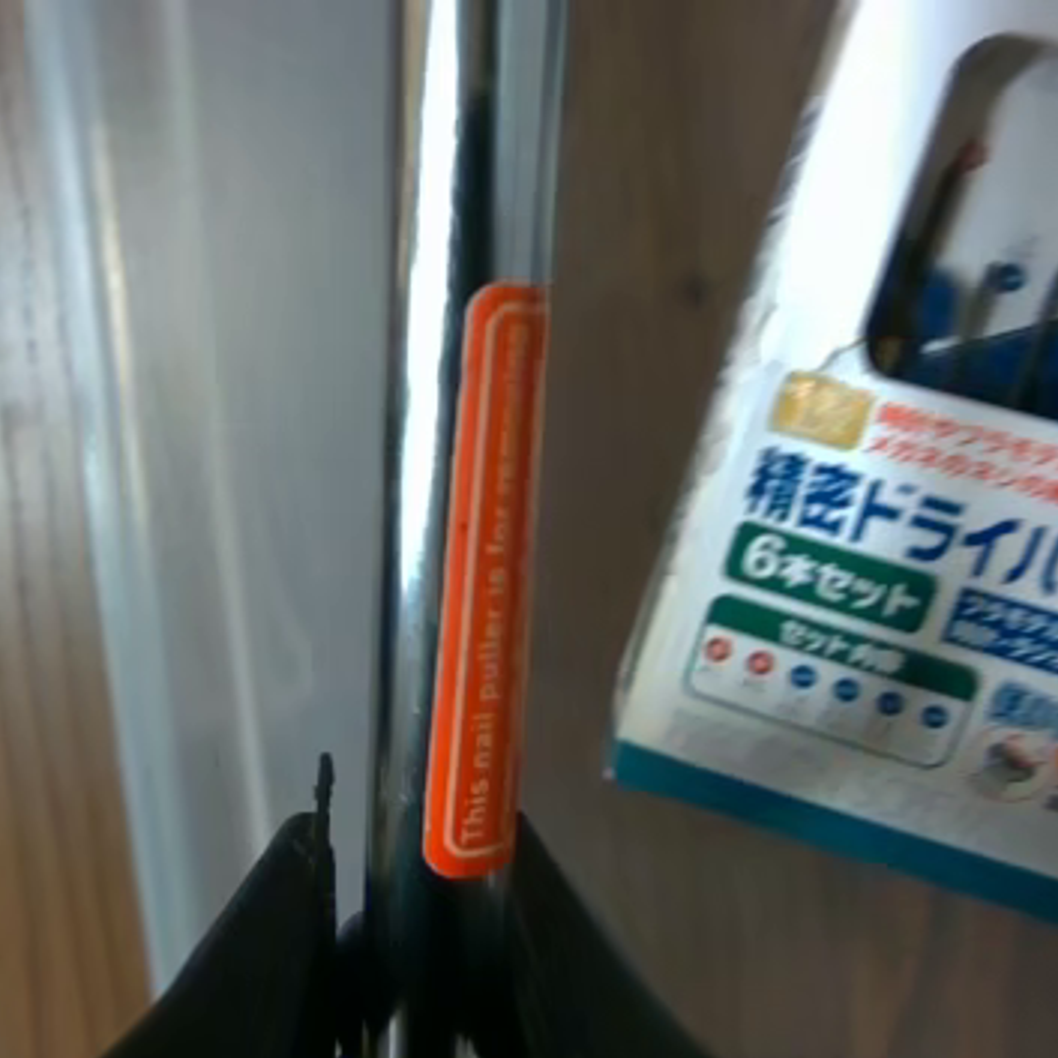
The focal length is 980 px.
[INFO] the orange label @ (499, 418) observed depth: 2.7 inches
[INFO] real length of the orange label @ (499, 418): 1.7 inches
